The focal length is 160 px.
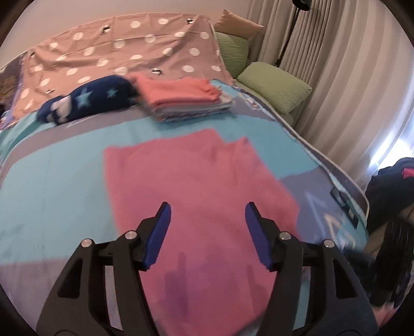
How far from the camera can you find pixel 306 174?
1.207ft

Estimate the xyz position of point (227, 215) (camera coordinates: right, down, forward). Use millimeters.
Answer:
(26, 67, 195)

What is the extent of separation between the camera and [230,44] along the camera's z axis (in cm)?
99.3

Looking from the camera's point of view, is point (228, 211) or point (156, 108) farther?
point (156, 108)

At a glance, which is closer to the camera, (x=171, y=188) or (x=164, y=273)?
(x=164, y=273)

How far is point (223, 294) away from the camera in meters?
0.127

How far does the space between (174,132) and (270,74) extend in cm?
98.4

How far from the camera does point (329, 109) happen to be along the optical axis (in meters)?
0.827

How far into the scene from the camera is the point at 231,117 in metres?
0.425

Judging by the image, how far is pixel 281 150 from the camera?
39.4cm

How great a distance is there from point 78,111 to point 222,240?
1.502 feet

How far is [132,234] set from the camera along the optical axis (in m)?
0.071

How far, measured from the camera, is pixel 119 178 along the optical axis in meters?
0.204

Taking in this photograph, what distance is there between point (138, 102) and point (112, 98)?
0.248ft

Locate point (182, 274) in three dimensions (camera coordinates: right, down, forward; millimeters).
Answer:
(-26, 118, 137)

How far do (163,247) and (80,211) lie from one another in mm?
127

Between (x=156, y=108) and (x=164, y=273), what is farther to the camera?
(x=156, y=108)
